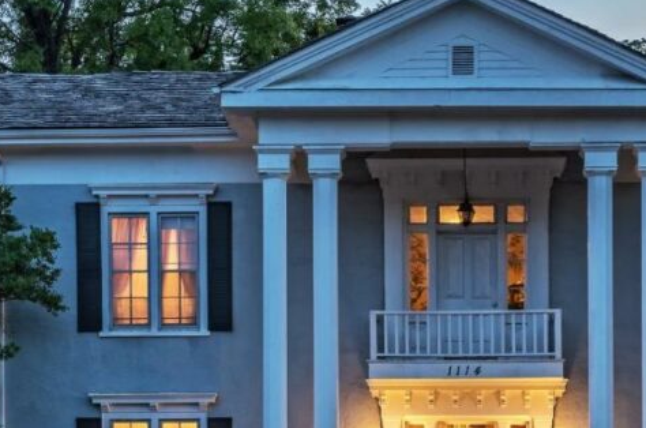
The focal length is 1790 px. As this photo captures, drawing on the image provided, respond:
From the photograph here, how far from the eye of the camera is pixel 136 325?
88.5ft

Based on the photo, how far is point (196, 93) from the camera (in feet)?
91.8

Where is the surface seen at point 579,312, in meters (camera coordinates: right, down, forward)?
(3.84, 1.47, 26.59)

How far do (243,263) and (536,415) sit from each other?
193 inches

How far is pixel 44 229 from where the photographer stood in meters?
26.9

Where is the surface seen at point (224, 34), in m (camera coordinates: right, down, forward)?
(-2.24, -4.08, 41.41)

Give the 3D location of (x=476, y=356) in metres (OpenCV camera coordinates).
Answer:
(2.22, 2.07, 25.90)

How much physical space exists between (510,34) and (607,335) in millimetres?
4440

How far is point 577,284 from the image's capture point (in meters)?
26.6

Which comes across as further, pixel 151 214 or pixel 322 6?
pixel 322 6

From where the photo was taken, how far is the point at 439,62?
2531 centimetres

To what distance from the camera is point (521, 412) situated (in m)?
26.3

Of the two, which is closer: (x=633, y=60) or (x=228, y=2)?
(x=633, y=60)

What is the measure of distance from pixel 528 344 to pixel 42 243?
7171 millimetres

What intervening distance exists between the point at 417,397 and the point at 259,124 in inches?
183

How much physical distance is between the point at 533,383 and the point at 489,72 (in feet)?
15.0

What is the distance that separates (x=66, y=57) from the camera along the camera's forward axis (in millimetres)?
40898

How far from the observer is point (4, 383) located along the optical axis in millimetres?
26943

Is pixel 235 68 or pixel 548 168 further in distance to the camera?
pixel 235 68

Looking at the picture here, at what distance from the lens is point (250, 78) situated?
2508cm

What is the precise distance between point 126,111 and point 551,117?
6541 millimetres
